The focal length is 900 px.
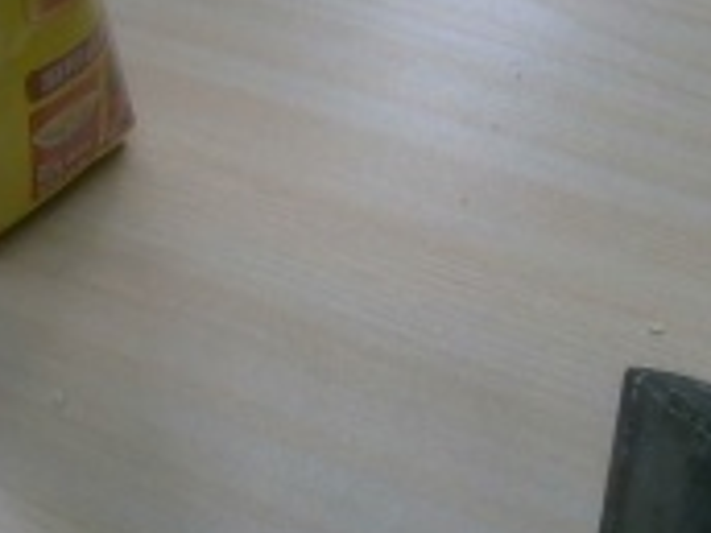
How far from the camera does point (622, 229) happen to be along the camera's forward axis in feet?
0.627

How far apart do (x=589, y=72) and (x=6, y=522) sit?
159 mm

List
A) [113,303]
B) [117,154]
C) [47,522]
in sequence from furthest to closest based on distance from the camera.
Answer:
[117,154]
[113,303]
[47,522]

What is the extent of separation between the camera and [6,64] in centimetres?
13.5

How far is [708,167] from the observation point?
203 mm

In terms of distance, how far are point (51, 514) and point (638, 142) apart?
14.3cm

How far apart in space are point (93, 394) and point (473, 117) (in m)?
0.103

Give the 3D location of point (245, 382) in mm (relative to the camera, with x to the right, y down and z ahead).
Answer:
(-20, 21, 160)

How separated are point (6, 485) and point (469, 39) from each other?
0.478 ft

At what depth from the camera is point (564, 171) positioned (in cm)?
19.9

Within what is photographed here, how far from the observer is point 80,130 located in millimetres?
167

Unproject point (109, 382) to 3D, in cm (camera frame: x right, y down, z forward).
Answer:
(-4.5, 2.1, 15.7)

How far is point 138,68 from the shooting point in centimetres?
20.7

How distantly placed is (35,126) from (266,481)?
0.073m

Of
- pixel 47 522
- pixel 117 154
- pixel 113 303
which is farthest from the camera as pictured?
pixel 117 154

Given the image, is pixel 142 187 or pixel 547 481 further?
pixel 142 187

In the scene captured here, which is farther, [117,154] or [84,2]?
[117,154]

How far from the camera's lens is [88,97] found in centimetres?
16.2

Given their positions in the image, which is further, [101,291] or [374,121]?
[374,121]

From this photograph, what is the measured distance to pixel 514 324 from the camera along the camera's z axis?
0.571 feet

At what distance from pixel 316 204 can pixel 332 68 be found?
4.1 centimetres

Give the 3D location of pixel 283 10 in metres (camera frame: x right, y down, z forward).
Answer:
(-0.018, -0.061, 0.223)

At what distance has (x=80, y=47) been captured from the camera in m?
0.150
